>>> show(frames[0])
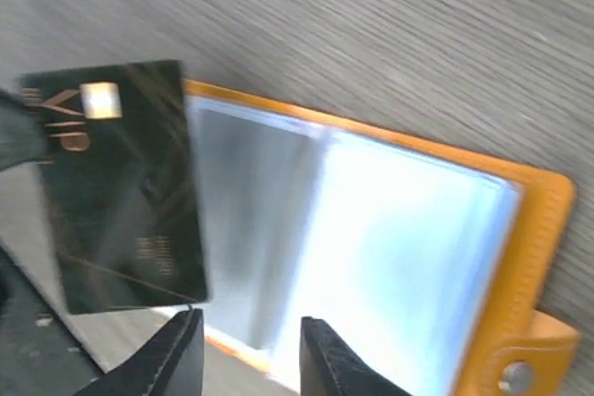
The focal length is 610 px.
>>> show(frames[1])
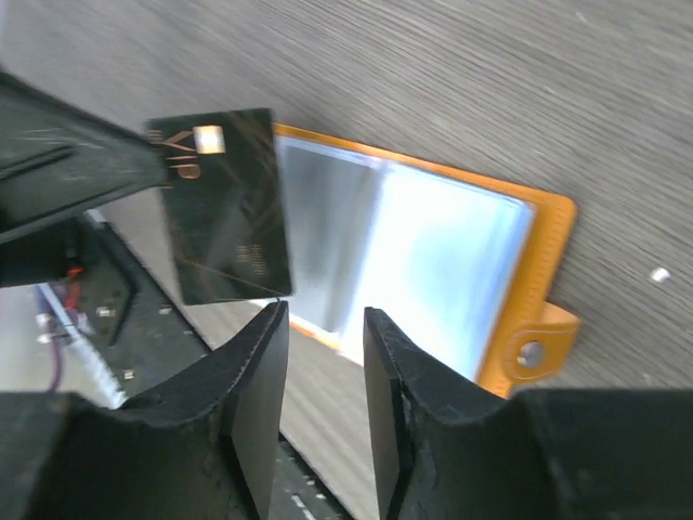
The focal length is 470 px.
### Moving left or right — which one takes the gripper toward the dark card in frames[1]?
Left

